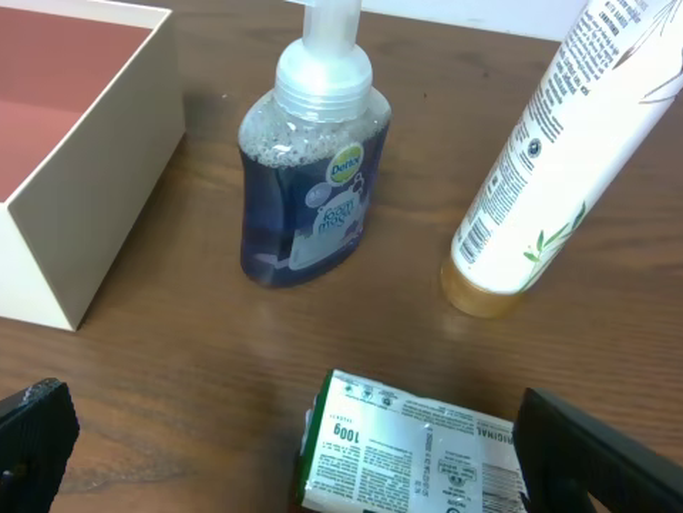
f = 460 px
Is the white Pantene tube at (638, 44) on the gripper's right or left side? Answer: Going by the photo, right.
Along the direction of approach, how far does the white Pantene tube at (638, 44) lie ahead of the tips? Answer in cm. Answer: I'd say 9.2 cm.
